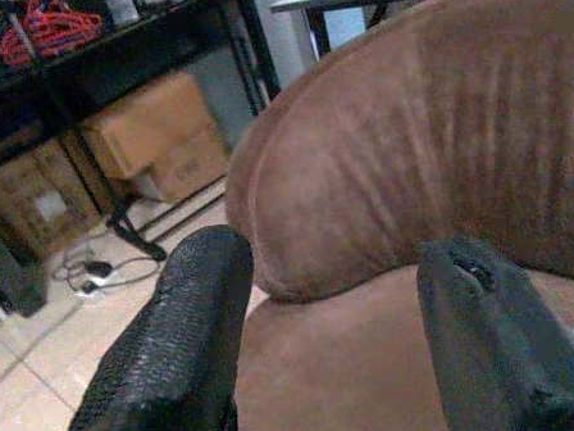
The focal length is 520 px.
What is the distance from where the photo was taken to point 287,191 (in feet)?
2.39

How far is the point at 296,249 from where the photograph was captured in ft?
2.45

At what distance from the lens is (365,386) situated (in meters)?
0.59

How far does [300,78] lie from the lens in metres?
0.78

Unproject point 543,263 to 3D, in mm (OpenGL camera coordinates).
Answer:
(341, -64, -682)

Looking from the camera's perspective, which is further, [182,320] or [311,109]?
[311,109]

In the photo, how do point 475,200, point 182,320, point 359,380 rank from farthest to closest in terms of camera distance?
point 475,200
point 359,380
point 182,320

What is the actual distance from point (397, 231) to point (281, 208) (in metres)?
0.18

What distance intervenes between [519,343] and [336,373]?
0.59m

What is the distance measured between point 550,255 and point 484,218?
0.310 ft

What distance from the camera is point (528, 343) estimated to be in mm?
65

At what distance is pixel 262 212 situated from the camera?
28.85 inches

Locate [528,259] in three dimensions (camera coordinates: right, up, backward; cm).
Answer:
(32.6, -6.0, -69.5)

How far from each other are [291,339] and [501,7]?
513 millimetres

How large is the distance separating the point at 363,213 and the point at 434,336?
2.206ft

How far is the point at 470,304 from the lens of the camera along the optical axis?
7.4 cm

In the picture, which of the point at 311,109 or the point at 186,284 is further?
the point at 311,109

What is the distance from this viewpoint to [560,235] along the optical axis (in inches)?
25.39

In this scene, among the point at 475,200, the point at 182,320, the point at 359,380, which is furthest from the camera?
the point at 475,200

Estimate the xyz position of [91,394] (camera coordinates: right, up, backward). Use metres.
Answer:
(-0.022, -0.021, -0.060)

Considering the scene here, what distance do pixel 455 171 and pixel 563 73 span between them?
6.94 inches

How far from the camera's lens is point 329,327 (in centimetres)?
70.8
